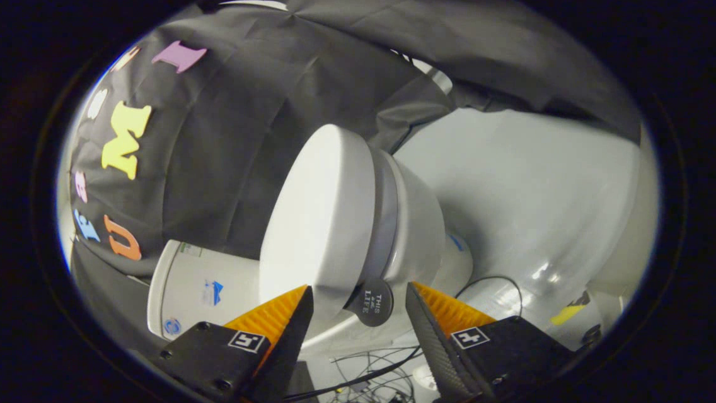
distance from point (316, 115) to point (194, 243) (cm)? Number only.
103.7

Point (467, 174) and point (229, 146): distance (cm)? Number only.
96.8

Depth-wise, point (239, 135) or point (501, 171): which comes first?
point (501, 171)

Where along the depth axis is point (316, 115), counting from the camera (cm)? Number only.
83.1

